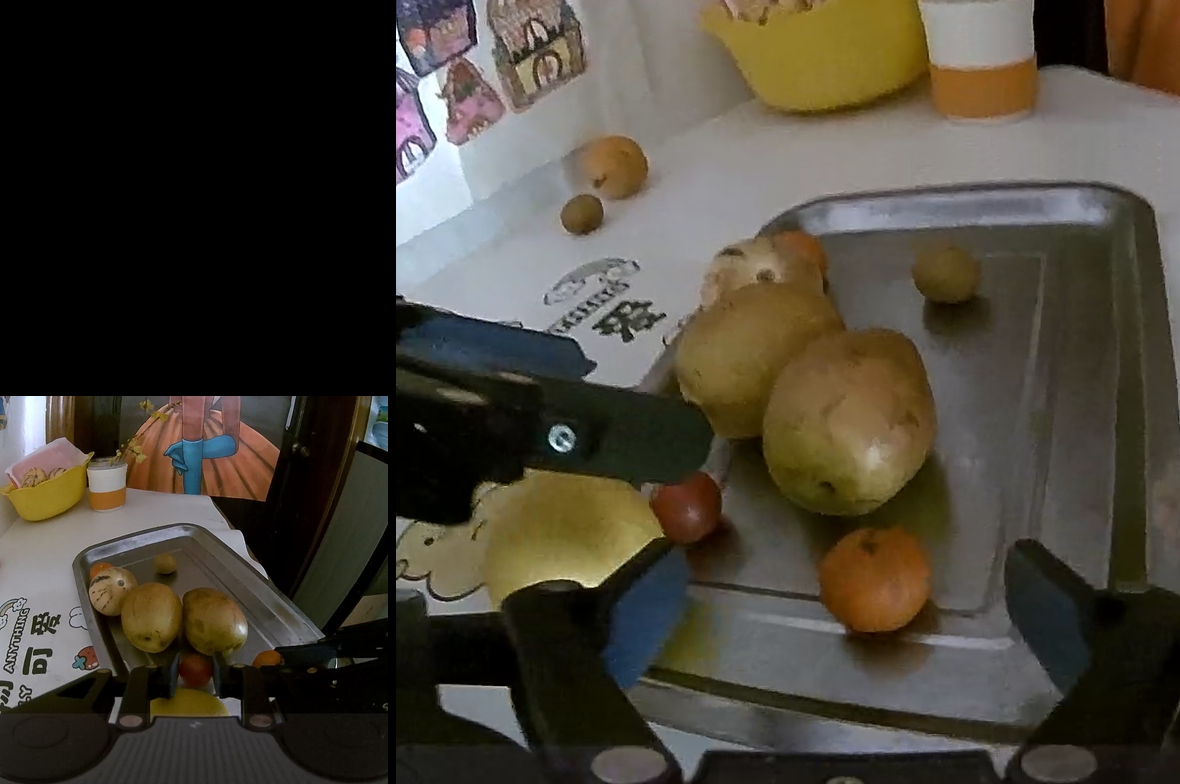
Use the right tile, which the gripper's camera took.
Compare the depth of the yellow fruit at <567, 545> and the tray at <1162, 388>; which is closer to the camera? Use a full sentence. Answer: Between the tray at <1162, 388> and the yellow fruit at <567, 545>, the nearer to the camera turns out to be the yellow fruit.
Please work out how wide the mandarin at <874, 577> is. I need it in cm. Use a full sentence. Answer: Edge to edge, the mandarin at <874, 577> spans 3.0 cm.
